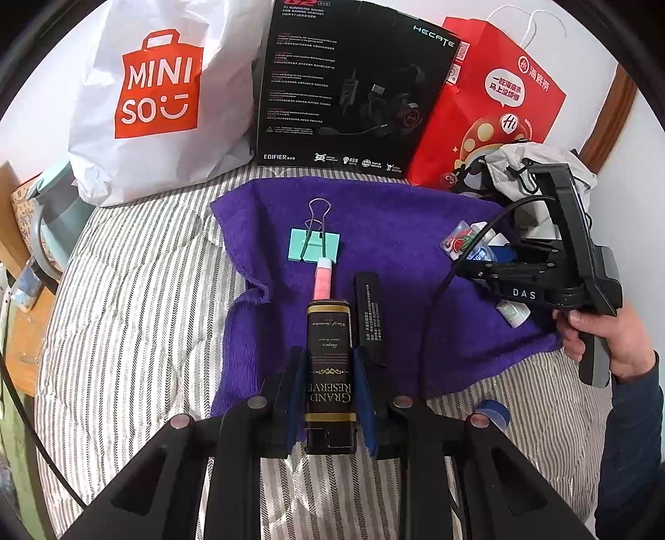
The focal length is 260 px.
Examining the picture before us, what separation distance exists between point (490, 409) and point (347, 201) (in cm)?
23.7

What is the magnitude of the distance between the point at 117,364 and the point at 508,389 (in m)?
0.346

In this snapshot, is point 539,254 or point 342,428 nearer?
point 342,428

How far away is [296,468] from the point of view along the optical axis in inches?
5.33

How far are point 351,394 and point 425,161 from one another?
0.323 meters

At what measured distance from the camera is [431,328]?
206 millimetres

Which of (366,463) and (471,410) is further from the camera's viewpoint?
(471,410)

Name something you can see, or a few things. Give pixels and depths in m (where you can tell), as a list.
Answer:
- red paper bag [495, 104]: 0.211 m
- pink pen [323, 281]: 0.193 m
- teal binder clip [314, 245]: 0.214 m
- purple towel [399, 224]: 0.272 m
- black headset box [353, 83]: 0.214 m
- white Miniso bag [154, 92]

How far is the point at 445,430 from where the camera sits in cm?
6.6

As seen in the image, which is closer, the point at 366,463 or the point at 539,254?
the point at 366,463

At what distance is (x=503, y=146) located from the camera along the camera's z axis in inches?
9.47

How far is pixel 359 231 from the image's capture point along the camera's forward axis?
9.97 inches

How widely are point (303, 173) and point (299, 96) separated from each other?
0.103 metres

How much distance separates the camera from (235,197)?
0.206 meters

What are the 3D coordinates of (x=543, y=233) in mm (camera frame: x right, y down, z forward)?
(326, -84, 278)

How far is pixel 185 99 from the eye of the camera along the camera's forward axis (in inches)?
5.76

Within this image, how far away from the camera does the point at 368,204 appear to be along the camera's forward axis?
261 mm

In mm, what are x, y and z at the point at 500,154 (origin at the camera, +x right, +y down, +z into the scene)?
(229, -178, 248)
